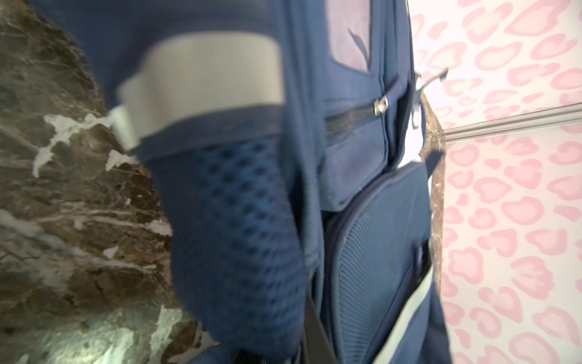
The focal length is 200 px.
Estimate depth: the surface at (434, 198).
Around 54 centimeters.

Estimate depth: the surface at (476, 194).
Around 60 centimeters.

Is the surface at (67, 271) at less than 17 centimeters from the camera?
Yes.

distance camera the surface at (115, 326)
Around 11 centimeters.

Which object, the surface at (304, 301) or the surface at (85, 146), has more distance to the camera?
The surface at (85, 146).

